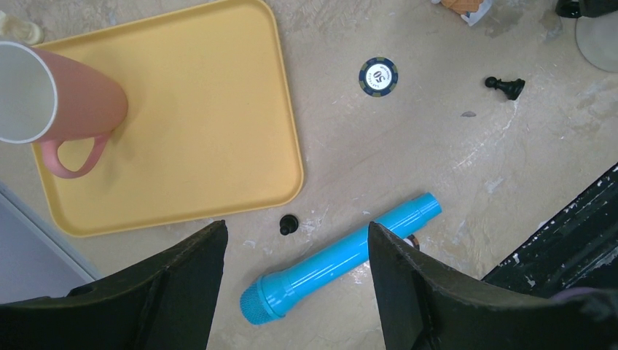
To the gripper's fingertips, which is closer: the blue microphone-like tube or the pink mug?
Answer: The blue microphone-like tube
Would the fingertips end up short of the yellow tray seen at x=200, y=160 if the gripper moved forward exactly 10 centimetres?
Answer: Yes
right or left: where does the yellow tray seen at x=200, y=160 have to go to get to the pink mug?
Answer: Left
With the yellow tray seen at x=200, y=160 as the reference, is the blue microphone-like tube down or up on screen?
Answer: Down
